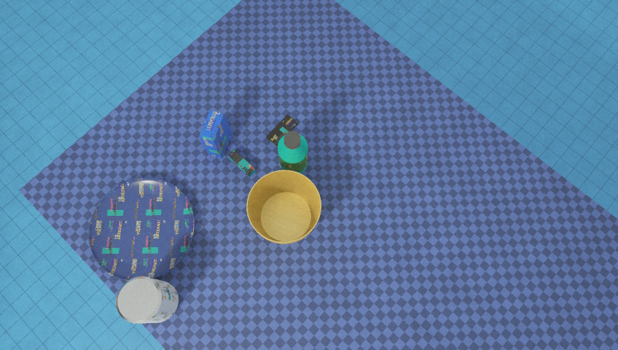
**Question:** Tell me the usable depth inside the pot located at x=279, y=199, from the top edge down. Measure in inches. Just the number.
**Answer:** 3.5

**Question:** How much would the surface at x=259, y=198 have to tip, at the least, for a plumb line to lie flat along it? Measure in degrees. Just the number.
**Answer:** 12

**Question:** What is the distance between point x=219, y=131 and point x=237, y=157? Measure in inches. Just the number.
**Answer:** 2.9

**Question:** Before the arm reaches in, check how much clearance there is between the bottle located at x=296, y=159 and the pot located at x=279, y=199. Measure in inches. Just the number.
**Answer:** 0.8

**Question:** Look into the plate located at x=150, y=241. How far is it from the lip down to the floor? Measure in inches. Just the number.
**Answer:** 0.5

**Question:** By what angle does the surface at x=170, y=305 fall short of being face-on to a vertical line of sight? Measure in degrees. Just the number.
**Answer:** 90

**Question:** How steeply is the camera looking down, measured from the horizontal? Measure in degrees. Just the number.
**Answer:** 72

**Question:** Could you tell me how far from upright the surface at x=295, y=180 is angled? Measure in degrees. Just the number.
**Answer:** 9

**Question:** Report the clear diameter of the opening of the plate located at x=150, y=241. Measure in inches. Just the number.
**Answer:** 7.7

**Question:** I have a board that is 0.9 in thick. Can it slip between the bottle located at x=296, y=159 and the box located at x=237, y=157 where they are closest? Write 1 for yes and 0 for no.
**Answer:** 1

